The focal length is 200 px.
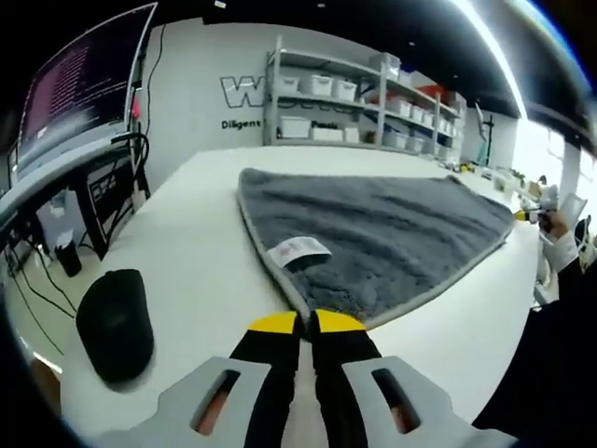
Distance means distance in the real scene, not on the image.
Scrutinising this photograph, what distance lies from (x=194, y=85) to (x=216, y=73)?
0.330 metres

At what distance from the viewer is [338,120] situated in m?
2.787

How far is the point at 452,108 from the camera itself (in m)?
3.155

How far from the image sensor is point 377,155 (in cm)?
97.6

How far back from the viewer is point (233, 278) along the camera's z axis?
152 mm

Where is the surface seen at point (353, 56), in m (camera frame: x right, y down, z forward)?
(0.844, -2.757, 2.327)

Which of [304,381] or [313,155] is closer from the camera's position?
[304,381]

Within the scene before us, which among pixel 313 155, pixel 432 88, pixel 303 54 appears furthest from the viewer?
pixel 432 88

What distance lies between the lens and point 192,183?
39.0 cm

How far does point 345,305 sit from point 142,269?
18.9 cm

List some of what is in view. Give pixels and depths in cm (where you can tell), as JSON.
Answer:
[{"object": "grey towel", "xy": [382, 229], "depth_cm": 23.4}, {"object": "dark monitor", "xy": [82, 86]}, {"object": "shelf rack", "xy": [359, 97]}, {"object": "white label", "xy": [298, 251], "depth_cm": 16.7}]

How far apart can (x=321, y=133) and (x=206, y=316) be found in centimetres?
266.1

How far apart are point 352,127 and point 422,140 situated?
151.7 cm

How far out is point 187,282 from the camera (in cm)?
14.1

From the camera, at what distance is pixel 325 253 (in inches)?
6.76

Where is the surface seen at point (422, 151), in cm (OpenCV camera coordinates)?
(232.0, -138.0, 313.8)

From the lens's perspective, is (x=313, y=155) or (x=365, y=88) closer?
(x=313, y=155)

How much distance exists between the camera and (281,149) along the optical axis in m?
0.896
